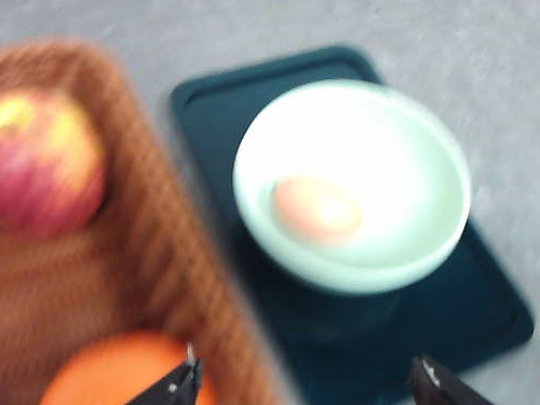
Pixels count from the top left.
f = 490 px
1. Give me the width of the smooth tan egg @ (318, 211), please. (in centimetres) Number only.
6.2
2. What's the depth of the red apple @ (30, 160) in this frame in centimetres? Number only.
23.8
